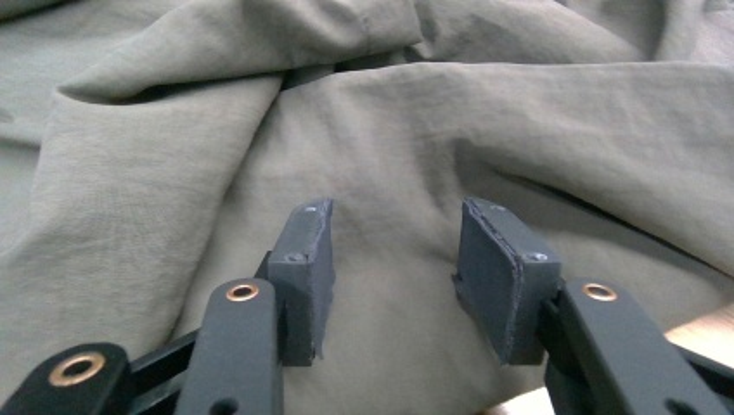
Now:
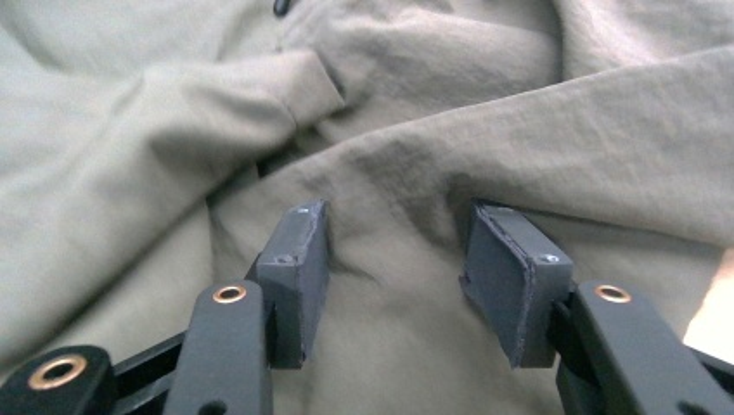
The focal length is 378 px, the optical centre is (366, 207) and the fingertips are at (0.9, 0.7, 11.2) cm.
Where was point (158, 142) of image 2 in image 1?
out of view
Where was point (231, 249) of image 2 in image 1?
[391, 14]
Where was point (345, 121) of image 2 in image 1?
out of view
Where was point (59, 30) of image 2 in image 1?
out of view
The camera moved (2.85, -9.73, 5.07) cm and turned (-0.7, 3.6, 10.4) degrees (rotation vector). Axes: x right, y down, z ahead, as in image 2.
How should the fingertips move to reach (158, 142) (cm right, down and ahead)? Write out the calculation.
Same point in image 1: out of view, so can't triangulate
Estimated depth ≈ 10.2 cm
Right of the camera = (x - centre x) * depth / focal length = (158 - 366) * 10.2 / 378 = -5.6 cm
Down from the camera = (y - centre y) * depth / focal length = (142 - 207) * 10.2 / 378 = -1.8 cm
From the fingertips = (right, down, depth) - fingertips = (-5.6, -1.8, 10.2) - (0.9, 0.7, 11.2) = (-6.5, -2.5, -1.0) cm
Would the fingertips close on that exact spot? no
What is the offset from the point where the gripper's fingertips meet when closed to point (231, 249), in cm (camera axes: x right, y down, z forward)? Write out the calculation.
Same point in image 1: (391, 14)
Lens distortion: small
Without the rotation = (391, 14) rotated by (0.7, -3.6, -10.4) degrees = (332, 9)
Disparity in y = 9 - 249 = -240 px
Pixels from centre = 9 - 207 = -198 px
Depth = (focal length * move down - pixels from centre * move ahead) / disparity = (378 * (-9.73) - (-198) * 5.07) / (-240) = (-3677.94 - (-1003.86)) / (-240) = -2674.08 / (-240) = 11.1 cm
Right of the camera = (x - centre x) * depth / focal length = (231 - 366) * 11.1 / 378 = -4.0 cm
Down from the camera = (y - centre y) * depth / focal length = (249 - 207) * 11.1 / 378 = 1.2 cm
From the fingertips = (right, down, depth) - fingertips = (-4.0, 1.2, 11.1) - (0.9, 0.7, 11.2) = (-4.9, 0.5, -0.1) cm
Would the fingertips close on that exact spot? maybe
